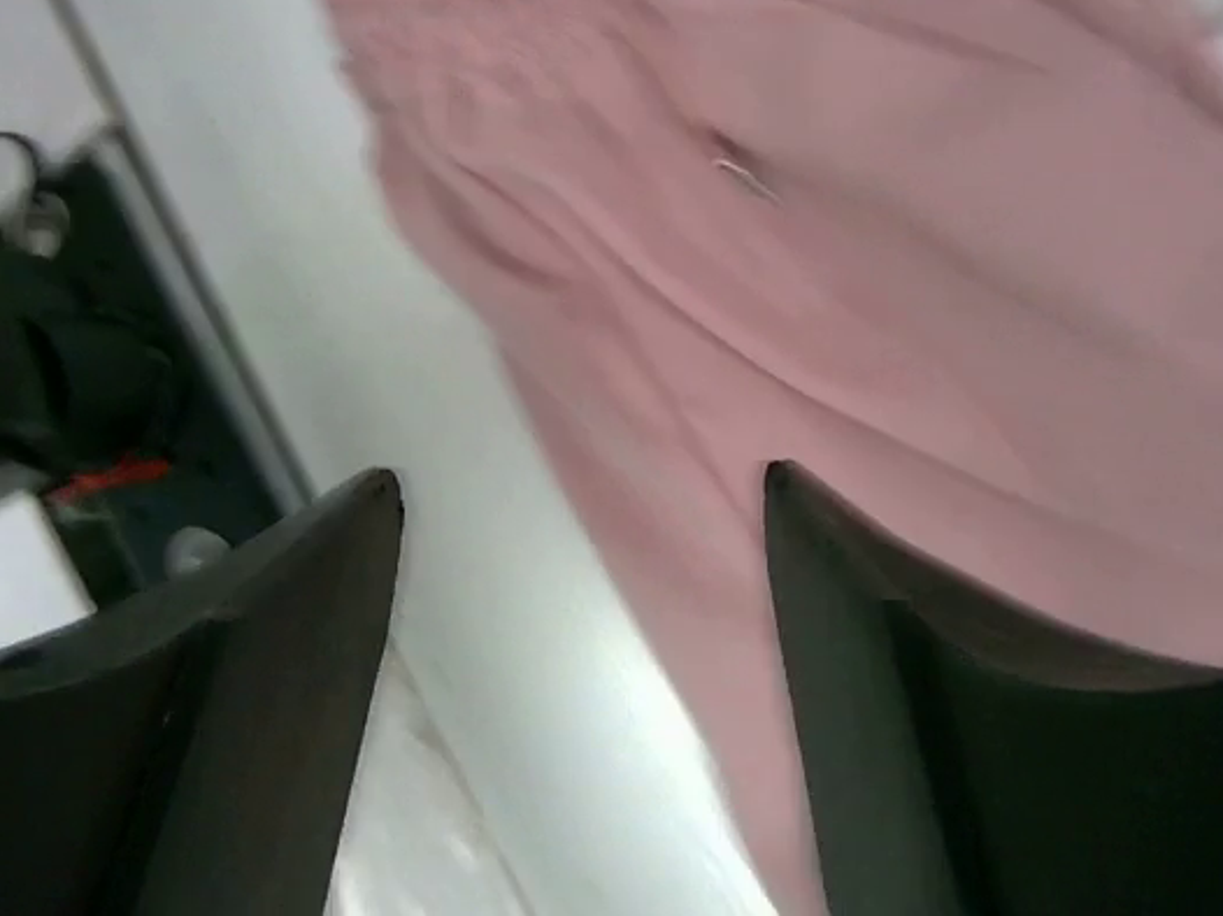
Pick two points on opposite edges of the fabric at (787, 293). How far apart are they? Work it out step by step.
Physical size ≈ 25.2 cm
Edges: (537, 434), (1213, 56)
Size in pixels = √((1213 - 537)² + (434 - 56)²) = 775 px
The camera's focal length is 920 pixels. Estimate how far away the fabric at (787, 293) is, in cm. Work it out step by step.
Distance from the camera = focal length × physical size / size in pixels = 920 × 25.2 / 775 = 29.9 cm
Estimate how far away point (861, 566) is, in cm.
9.8
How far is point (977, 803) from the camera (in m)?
0.063
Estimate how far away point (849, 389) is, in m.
0.318
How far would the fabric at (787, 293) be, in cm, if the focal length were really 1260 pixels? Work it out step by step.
Distance from the camera = focal length × physical size / size in pixels = 1260 × 25.2 / 775 = 41.0 cm
